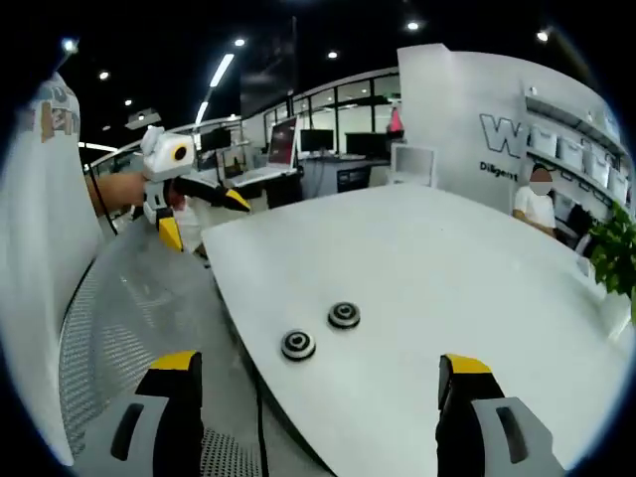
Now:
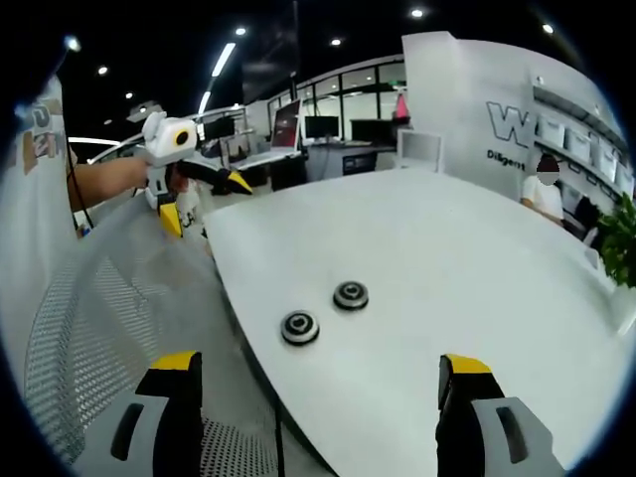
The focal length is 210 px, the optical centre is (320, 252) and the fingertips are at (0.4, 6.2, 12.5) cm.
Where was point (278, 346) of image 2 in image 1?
[279, 361]
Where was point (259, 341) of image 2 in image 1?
[261, 356]
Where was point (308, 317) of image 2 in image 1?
[305, 335]
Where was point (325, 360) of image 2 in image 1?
[322, 374]
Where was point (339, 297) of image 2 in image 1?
[333, 317]
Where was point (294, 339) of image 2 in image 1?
[293, 355]
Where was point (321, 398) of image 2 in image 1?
[319, 408]
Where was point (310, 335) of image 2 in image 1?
[307, 351]
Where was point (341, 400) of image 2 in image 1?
[337, 410]
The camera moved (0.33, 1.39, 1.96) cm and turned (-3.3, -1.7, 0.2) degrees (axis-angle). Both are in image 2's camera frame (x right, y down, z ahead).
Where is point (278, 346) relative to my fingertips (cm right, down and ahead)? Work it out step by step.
In image 1: (279, 361)
Lens distortion: too large to triangulate
Estimated depth: about 21.3 cm
Right of the camera: about -4.6 cm
Down from the camera: about 10.4 cm
From the fingertips = (right, down, depth) - fingertips = (-4.6, 10.4, 21.3) - (0.4, 6.2, 12.5) = (-5.0, 4.2, 8.8) cm
If I closed now, would that point be between the fingertips? no
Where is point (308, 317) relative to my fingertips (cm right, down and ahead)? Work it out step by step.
In image 1: (305, 335)
Lens distortion: small
With the camera's turn undone = (305, 335) rotated by (3.3, 1.7, -0.2) degrees = (312, 321)
Shift in x = 312 - 308 = 4 px, too small to triangulate
Estimated depth: about 22.2 cm
Right of the camera: about -1.3 cm
Down from the camera: about 7.2 cm
From the fingertips = (right, down, depth) - fingertips = (-1.3, 7.2, 22.2) - (0.4, 6.2, 12.5) = (-1.7, 1.0, 9.7) cm
If I closed now, would that point be between the fingertips? no
